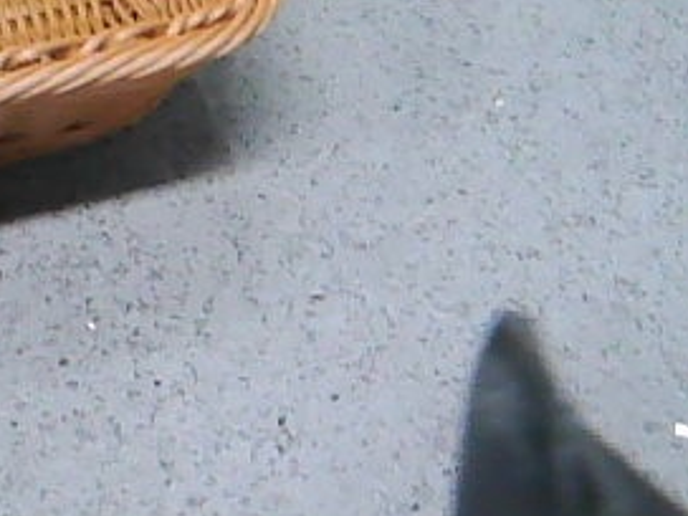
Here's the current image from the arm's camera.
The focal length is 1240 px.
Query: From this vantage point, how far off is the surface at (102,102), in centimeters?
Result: 34.0 cm
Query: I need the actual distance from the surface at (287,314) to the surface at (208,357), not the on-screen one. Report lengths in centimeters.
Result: 2.6 cm
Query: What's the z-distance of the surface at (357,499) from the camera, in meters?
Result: 0.313 m
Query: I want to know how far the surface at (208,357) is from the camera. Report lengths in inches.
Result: 13.2 in
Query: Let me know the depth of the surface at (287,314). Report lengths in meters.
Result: 0.347 m
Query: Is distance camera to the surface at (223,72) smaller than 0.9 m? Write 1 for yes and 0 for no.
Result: 1
